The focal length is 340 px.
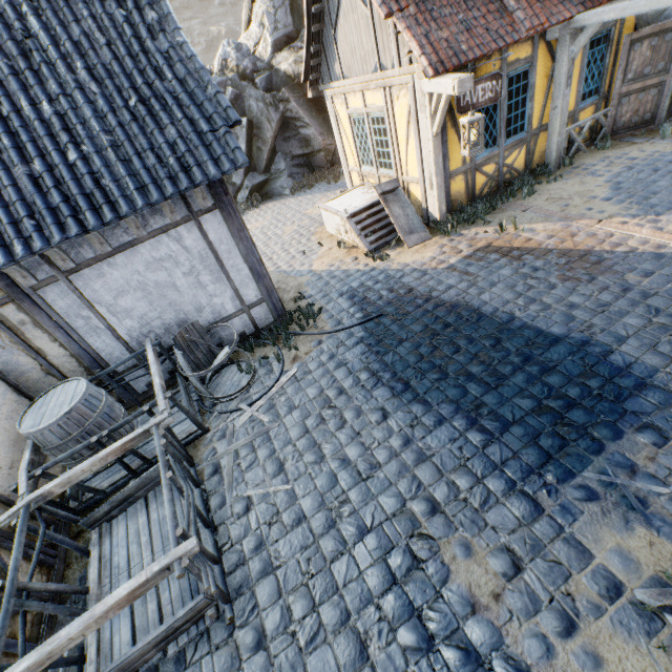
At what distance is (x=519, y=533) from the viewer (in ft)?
10.1

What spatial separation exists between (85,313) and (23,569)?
3.22 meters

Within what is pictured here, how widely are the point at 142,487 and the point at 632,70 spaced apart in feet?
42.4

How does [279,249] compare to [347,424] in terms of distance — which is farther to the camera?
[279,249]

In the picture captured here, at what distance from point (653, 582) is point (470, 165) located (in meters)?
7.47

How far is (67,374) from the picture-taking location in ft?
17.5

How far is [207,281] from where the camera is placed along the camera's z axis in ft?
18.6

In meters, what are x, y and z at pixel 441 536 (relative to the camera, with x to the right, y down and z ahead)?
(1.02, 1.93, 3.23)

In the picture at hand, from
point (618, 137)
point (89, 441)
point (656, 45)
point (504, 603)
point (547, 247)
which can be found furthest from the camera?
point (618, 137)

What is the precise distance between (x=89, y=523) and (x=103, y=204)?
3.82 meters

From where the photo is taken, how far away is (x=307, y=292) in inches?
289

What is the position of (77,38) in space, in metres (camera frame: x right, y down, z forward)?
(-3.15, -3.62, 4.09)

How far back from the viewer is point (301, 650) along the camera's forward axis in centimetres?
289

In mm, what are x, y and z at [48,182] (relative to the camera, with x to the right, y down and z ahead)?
(-3264, -1748, 3818)

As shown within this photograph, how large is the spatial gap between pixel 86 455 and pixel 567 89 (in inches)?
445

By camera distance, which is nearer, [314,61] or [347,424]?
[347,424]

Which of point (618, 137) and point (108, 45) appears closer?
point (108, 45)

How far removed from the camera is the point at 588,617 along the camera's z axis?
2.57 m

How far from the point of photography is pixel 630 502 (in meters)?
3.02

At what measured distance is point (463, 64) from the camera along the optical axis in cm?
587

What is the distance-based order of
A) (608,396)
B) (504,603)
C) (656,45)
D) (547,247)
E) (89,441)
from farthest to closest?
(656,45) > (547,247) > (89,441) > (608,396) > (504,603)

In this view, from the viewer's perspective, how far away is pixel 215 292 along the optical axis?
5828mm

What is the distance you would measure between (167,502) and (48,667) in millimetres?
1577
